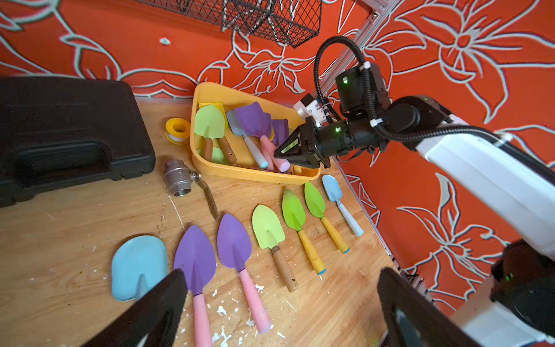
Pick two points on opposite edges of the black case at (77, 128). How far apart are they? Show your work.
Physical size: about 19.1 cm
Edges: (77, 78), (77, 184)
Size in the image = 184 - 78 = 106 px
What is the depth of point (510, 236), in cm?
48.5
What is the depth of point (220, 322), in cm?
34.2
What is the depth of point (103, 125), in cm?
34.2
